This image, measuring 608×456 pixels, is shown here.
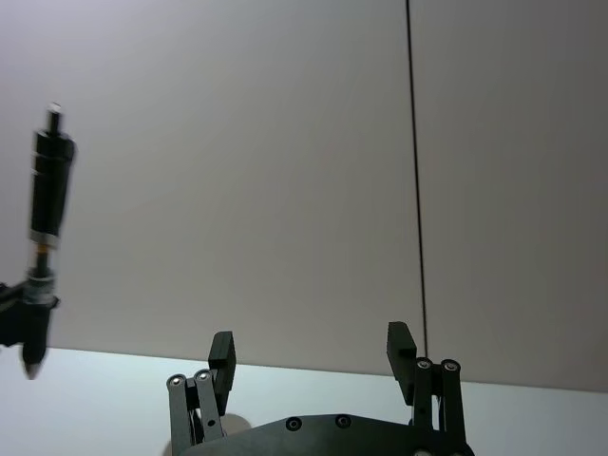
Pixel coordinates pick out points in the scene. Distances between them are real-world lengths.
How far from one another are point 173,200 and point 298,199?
0.218 m

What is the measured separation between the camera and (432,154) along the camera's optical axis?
47.1 centimetres

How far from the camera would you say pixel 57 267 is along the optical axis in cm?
74.7

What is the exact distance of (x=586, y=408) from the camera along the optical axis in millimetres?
470

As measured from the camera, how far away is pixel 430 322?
0.537 metres

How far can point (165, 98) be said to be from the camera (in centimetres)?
56.5

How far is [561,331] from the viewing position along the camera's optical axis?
0.481 metres

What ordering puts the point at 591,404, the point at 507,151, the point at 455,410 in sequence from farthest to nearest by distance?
1. the point at 591,404
2. the point at 507,151
3. the point at 455,410

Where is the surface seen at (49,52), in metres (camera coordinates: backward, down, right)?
(-0.599, -0.284, -0.407)

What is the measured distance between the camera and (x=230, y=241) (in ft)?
1.988

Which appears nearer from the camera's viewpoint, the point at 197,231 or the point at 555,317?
the point at 555,317

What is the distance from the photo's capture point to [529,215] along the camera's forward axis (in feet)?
1.486

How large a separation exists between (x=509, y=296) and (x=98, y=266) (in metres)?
0.700

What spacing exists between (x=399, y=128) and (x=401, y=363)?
38.3cm

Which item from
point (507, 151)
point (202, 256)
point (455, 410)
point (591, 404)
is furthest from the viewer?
point (202, 256)

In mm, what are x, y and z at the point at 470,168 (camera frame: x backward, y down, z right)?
(-460, -74, 209)

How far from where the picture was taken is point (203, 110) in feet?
1.812

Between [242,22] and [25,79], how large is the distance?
1.355ft

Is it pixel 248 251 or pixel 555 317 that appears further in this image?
pixel 248 251

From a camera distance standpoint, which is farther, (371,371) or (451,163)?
(371,371)

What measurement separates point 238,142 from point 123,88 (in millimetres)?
211

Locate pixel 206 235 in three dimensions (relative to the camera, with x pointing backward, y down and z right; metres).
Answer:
(-0.617, 0.011, -0.157)

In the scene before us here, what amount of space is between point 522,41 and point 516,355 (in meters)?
0.398
